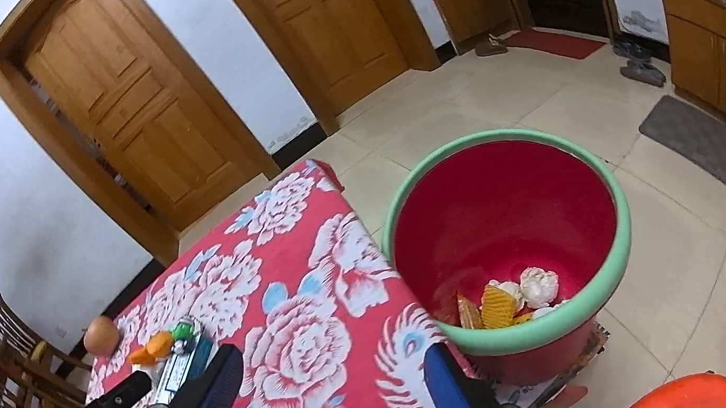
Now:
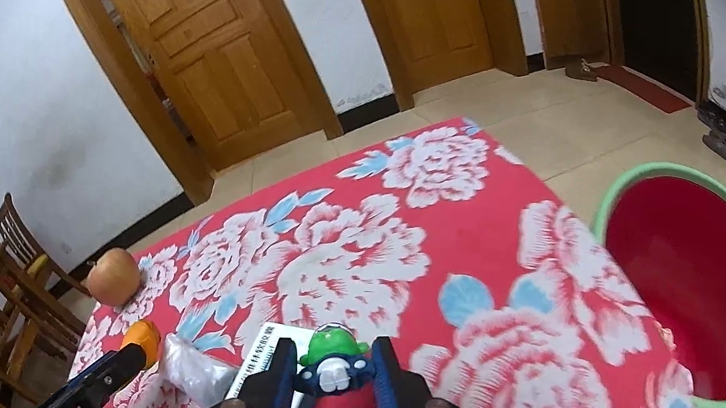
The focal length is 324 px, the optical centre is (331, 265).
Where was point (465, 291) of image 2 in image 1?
[274, 291]
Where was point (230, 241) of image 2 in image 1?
[168, 294]
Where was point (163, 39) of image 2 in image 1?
[103, 122]
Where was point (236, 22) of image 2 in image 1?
[163, 93]
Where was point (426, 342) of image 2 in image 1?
[253, 326]
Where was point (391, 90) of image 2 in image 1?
[315, 120]
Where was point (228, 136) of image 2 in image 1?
[181, 198]
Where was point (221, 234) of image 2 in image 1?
[163, 291]
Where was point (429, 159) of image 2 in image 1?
[276, 205]
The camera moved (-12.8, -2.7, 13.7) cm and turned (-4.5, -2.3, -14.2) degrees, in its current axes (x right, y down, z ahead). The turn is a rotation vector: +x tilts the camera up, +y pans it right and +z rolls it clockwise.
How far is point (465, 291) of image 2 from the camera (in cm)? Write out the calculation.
In image 1: (274, 291)
Lens distortion: too large to triangulate
Depth ≈ 18.7 cm
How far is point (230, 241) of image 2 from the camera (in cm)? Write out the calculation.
In image 1: (168, 294)
Lens distortion: too large to triangulate
Depth ≈ 32.7 cm
